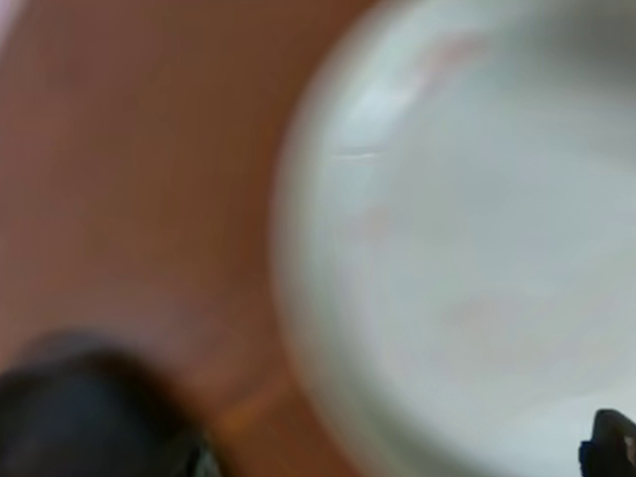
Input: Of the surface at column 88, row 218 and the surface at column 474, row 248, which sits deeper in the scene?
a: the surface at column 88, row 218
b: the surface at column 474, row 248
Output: a: the surface at column 88, row 218
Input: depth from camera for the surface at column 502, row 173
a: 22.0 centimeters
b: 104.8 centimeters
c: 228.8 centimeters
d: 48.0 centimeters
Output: a: 22.0 centimeters
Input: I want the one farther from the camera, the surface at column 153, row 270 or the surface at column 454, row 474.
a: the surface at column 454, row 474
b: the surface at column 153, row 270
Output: b: the surface at column 153, row 270
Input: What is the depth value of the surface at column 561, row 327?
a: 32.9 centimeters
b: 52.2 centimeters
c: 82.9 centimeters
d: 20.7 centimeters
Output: d: 20.7 centimeters
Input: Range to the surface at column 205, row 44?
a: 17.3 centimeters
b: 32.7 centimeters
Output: b: 32.7 centimeters
